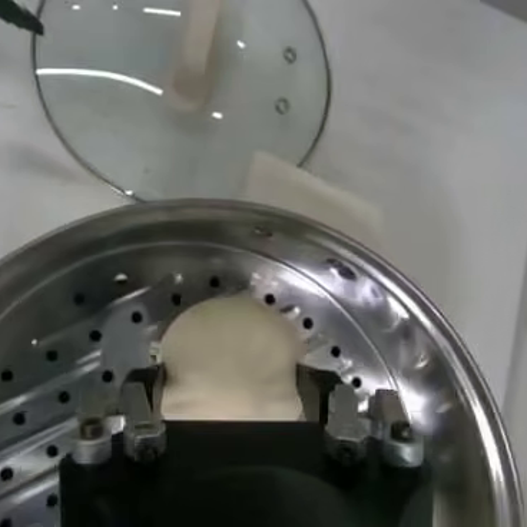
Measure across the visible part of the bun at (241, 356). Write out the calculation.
True size ≈ 6.8 cm
Edges: (161, 356), (301, 356)
Size in pixels = 301 - 161 = 140 px
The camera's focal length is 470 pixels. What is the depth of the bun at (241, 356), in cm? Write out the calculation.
Depth = focal length × true size / size in pixels = 470 × 6.8 / 140 = 22.8 cm
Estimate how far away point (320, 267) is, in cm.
26.4
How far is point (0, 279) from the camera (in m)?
0.253
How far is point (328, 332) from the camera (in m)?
0.270
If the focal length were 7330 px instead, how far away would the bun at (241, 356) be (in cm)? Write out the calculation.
Depth = focal length × true size / size in pixels = 7330 × 6.8 / 140 = 356.0 cm
